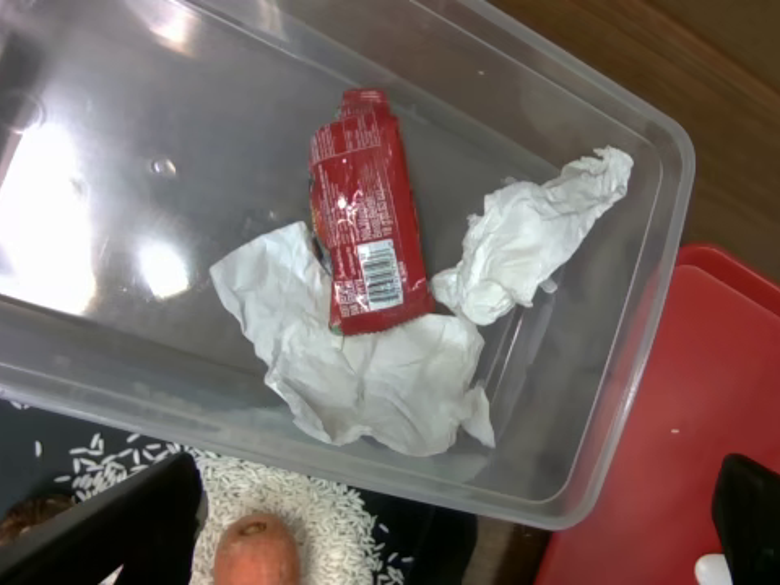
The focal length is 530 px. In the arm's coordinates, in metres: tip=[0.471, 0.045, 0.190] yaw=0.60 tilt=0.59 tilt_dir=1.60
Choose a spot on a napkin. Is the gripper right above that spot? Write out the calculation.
Napkin: at (381, 374)
Spot straight below the gripper: (341, 377)
Offset right in the picture: about 0.020 m
Offset up in the picture: about -0.001 m
Picture right, in the arm's axes = (cos(yaw), sin(yaw)) = (cos(0.60), sin(0.60)) = (0.825, 0.565)
Picture up, in the arm's axes = (-sin(yaw), cos(yaw)) = (-0.565, 0.825)
Move = offset right * picture right + offset up * picture up = 0.020 * (0.825, 0.565) + (-0.001) * (-0.565, 0.825) = (0.017, 0.010) m
Goal = tip + move = (0.471, 0.045) + (0.017, 0.010) = (0.488, 0.055) m
Length of the move = sqrt(0.017^2 + 0.010^2) = 0.01972 m
Lined up (within 0.02 m)? 0.01972 < 0.02, so yes
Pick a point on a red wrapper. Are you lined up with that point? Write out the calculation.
Red wrapper: at (366, 212)
Spot straight below the gripper: (341, 377)
Offset right in the picture: about 0.009 m
Offset up in the picture: about 0.077 m
Picture right, in the arm's axes = (cos(yaw), sin(yaw)) = (cos(0.60), sin(0.60)) = (0.825, 0.565)
Picture up, in the arm's axes = (-sin(yaw), cos(yaw)) = (-0.565, 0.825)
Move = offset right * picture right + offset up * picture up = 0.009 * (0.825, 0.565) + 0.077 * (-0.565, 0.825) = (-0.036, 0.069) m
Goal = tip + move = (0.471, 0.045) + (-0.036, 0.069) = (0.435, 0.114) m
Length of the move = sqrt((-0.036)^2 + 0.069^2) = 0.078 m
Lined up (within 0.02 m)? 0.078 >= 0.02, so no
